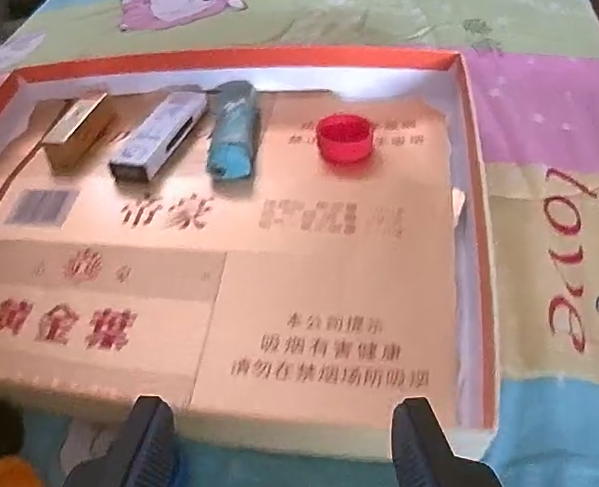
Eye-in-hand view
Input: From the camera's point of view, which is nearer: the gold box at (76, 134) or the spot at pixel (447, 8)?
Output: the gold box at (76, 134)
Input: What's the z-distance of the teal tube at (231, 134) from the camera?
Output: approximately 301 mm
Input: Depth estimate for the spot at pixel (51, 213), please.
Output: approximately 292 mm
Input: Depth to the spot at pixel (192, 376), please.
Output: approximately 225 mm
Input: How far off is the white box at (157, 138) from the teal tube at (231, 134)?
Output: approximately 42 mm
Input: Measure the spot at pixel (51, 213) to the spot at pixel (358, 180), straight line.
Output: approximately 165 mm
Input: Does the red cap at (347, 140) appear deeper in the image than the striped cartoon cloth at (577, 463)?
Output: yes
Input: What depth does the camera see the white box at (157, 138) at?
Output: approximately 306 mm
